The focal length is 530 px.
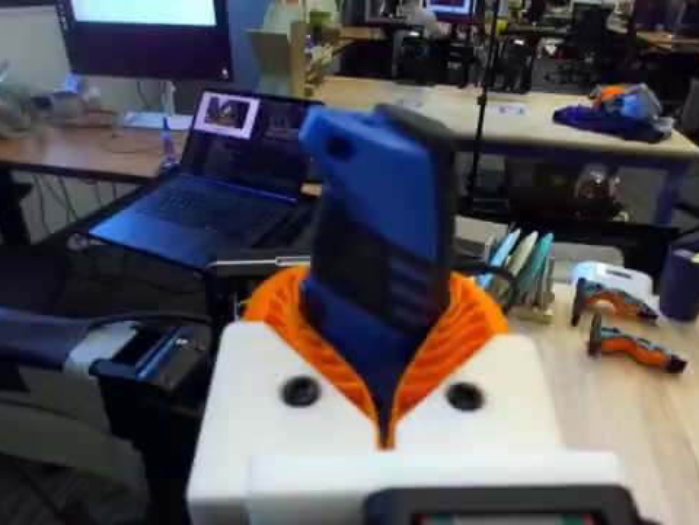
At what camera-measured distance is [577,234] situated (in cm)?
208.1

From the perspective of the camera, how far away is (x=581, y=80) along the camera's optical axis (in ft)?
16.995

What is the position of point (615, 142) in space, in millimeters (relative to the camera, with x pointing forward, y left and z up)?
(2151, -1102, 499)

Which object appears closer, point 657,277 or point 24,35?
point 657,277

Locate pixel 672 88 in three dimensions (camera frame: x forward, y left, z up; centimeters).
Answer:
(517.3, -324.4, 175.4)

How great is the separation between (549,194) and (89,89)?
218.1cm

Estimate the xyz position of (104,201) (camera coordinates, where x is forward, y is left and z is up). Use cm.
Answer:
(303.5, 136.5, 33.9)

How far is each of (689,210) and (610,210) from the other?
1.176 feet

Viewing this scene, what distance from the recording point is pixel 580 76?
5268 millimetres

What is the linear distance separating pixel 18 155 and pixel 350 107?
4.555 feet

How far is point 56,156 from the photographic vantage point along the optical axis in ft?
5.429

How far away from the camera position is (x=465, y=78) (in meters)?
3.698

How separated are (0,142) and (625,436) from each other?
195.2 cm

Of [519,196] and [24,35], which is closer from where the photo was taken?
[24,35]

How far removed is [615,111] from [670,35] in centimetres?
392.5

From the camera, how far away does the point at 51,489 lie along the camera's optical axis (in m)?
1.609

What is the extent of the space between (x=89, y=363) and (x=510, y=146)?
6.915 ft

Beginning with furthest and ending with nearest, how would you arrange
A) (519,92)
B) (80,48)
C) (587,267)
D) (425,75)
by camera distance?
(425,75), (519,92), (80,48), (587,267)

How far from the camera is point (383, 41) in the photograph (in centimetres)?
419.0

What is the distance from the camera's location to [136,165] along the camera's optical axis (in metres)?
1.604

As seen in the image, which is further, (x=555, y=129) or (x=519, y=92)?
(x=519, y=92)

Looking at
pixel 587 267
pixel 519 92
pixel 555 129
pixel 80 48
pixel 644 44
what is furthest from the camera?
pixel 644 44

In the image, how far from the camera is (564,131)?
2283 mm
